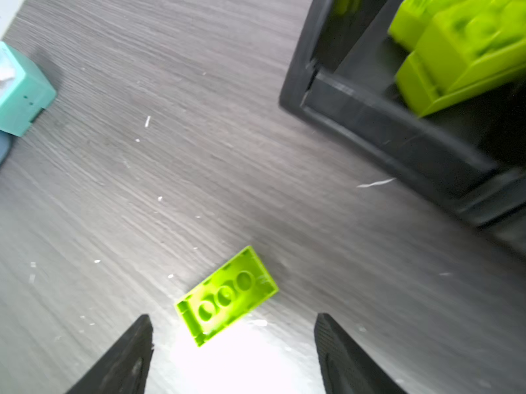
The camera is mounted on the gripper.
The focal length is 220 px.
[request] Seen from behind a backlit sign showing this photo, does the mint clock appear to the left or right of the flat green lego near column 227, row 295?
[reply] right
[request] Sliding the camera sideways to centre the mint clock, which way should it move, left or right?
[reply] left
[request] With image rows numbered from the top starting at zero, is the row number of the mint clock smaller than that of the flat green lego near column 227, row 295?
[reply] yes
